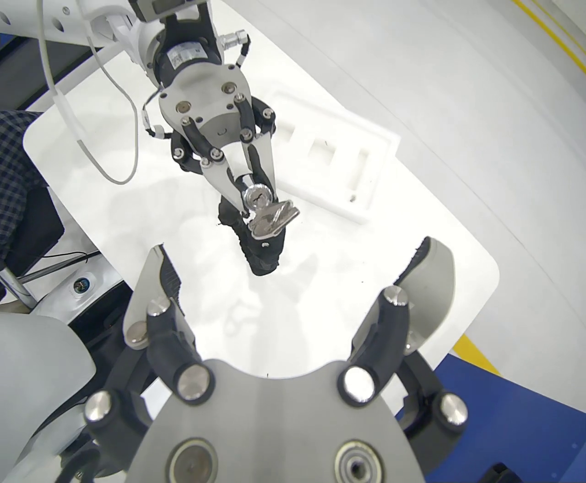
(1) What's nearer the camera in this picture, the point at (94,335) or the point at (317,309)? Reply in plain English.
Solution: The point at (317,309).
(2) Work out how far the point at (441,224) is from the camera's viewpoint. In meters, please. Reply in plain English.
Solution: Roughly 0.480m from the viewpoint.
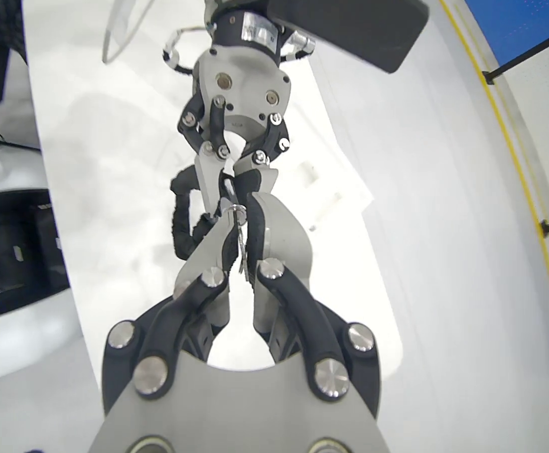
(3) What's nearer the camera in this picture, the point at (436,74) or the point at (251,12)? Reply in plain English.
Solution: The point at (251,12).
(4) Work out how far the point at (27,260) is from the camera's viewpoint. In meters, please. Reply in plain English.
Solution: Roughly 0.578m from the viewpoint.
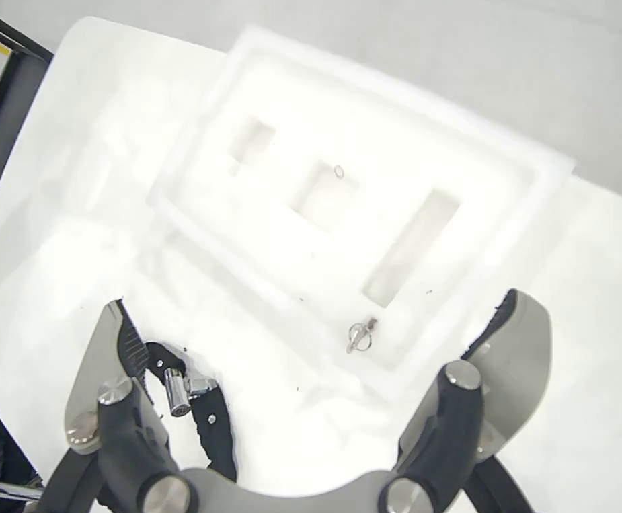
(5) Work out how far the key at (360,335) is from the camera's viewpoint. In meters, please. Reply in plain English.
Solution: Roughly 0.245m from the viewpoint.
